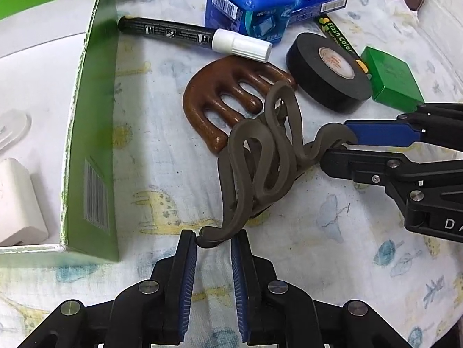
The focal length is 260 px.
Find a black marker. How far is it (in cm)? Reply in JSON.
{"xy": [224, 41], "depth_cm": 16.8}
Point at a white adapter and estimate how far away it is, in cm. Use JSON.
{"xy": [7, 216], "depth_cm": 10.3}
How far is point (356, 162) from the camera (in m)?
0.13
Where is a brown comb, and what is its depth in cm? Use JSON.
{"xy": [219, 78], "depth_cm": 17.0}
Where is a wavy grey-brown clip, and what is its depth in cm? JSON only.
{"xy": [257, 173], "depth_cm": 12.5}
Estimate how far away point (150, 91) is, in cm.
17.6
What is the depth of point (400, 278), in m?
0.14
